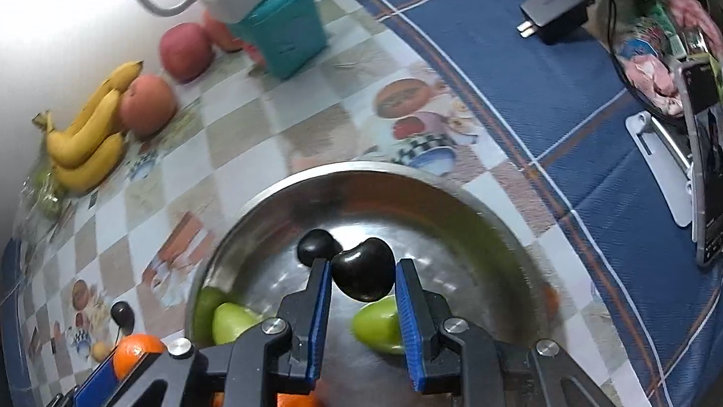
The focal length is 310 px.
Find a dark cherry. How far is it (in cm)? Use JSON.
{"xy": [362, 271], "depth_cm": 11.8}
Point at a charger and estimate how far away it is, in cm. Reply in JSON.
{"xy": [555, 12], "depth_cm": 21.8}
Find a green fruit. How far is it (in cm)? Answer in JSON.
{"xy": [231, 319], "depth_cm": 17.9}
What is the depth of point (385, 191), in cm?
20.3
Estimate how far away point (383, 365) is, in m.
0.18
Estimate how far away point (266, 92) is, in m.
0.29
